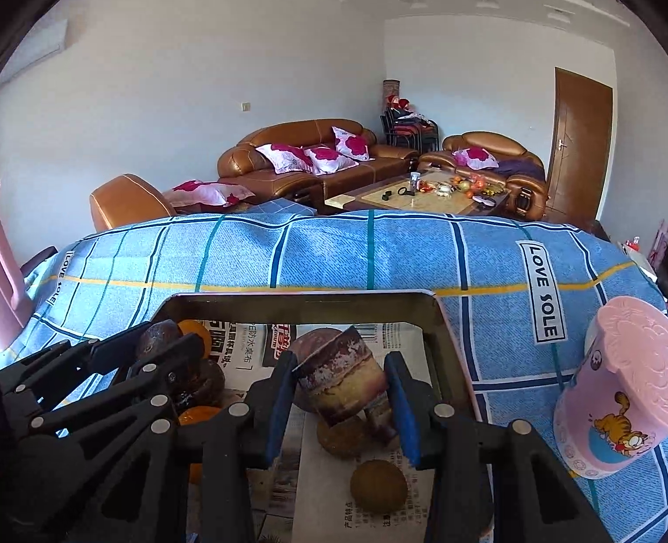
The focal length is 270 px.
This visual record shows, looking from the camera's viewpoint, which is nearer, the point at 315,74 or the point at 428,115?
the point at 315,74

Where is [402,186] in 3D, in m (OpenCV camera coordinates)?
(0.430, -0.543, 1.610)

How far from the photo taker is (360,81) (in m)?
3.094

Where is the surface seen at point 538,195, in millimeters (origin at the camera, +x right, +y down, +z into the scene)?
(2084, -819, 2110)

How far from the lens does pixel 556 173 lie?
2.532 m

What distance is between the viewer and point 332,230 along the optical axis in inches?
9.23

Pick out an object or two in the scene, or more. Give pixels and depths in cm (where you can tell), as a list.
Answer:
- small brown round fruit (378, 487): 9.1 cm
- pink lidded cup (620, 386)

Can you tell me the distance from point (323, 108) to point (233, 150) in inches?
53.62

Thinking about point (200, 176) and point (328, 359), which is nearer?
point (328, 359)

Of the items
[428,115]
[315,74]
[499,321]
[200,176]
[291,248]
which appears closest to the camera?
[499,321]

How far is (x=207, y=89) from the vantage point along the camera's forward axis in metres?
1.808

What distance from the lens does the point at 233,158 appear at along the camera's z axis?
2.088 meters

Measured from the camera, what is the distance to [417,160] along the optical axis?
9.875 feet

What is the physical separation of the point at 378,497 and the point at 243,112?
2806mm

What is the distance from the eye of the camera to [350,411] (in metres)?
0.088

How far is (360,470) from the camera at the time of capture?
0.102 meters

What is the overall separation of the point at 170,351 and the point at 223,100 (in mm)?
2643

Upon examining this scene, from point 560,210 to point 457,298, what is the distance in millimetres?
4041
